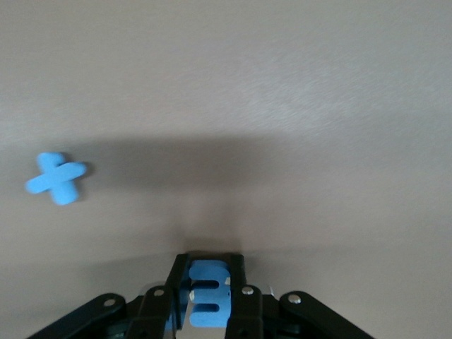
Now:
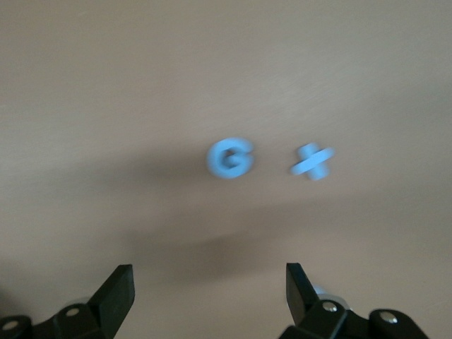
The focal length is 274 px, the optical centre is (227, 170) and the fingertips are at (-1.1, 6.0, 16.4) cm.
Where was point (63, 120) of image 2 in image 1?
out of view
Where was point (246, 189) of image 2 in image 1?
out of view
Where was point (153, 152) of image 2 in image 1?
out of view
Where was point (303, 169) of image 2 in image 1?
[37, 188]
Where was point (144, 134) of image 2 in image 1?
out of view
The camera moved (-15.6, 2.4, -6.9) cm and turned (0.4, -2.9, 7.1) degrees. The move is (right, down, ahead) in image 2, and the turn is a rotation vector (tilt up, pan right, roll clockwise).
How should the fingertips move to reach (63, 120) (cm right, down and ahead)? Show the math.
In image 1: out of view, so can't triangulate
Depth ≈ 22.7 cm
Right of the camera ≈ -13.8 cm
Down from the camera ≈ -4.2 cm
From the fingertips = (right, down, depth) - fingertips = (-13.8, -4.2, 22.7) - (-1.1, 6.0, 16.4) = (-12.7, -10.2, 6.3) cm
Would the fingertips close on that exact spot? no
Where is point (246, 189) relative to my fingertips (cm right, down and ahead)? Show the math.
In image 1: out of view, so can't triangulate
Depth ≈ 23.0 cm
Right of the camera = (x - centre x) * depth / focal length = (246 - 227) * 23.0 / 274 = 1.6 cm
Down from the camera = (y - centre y) * depth / focal length = (189 - 170) * 23.0 / 274 = 1.6 cm
From the fingertips = (right, down, depth) - fingertips = (1.6, 1.6, 23.0) - (-1.1, 6.0, 16.4) = (2.7, -4.4, 6.6) cm
Would the fingertips close on that exact spot? no
